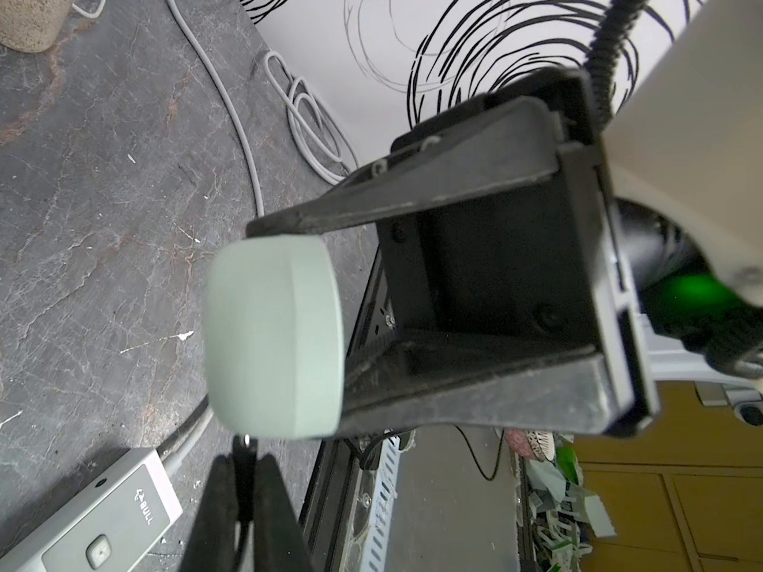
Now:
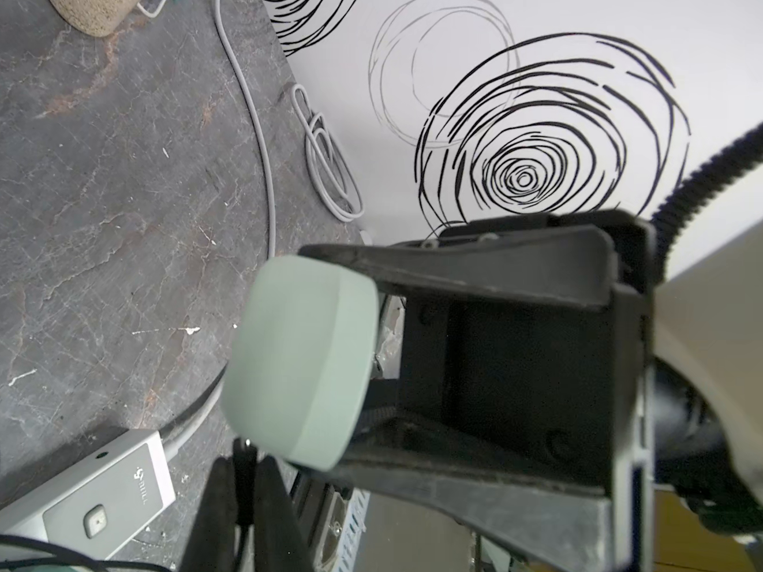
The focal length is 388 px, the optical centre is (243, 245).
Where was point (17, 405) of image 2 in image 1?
[7, 449]
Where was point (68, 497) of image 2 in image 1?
[67, 533]
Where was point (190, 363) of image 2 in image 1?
[187, 369]
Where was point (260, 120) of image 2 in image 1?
[232, 100]
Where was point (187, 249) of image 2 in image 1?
[169, 253]
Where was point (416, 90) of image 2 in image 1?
[398, 32]
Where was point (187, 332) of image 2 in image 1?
[180, 338]
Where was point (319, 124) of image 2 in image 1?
[301, 89]
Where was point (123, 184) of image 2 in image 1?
[89, 202]
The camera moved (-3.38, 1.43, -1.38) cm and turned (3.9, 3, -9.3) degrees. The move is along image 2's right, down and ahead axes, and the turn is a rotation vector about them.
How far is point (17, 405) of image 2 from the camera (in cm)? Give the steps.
Same point in image 1: (7, 449)
Lens distortion: small, but non-square pixels can throw off triangulation
Depth: about 21.9 cm
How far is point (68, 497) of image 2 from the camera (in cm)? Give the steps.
Same point in image 1: (67, 533)
Lens distortion: small, but non-square pixels can throw off triangulation
Depth: about 19.9 cm
